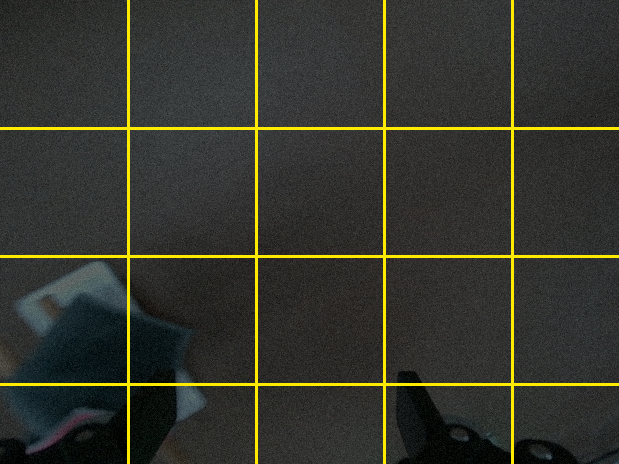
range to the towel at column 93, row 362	0.38 meters
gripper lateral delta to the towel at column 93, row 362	left: 0.21 meters
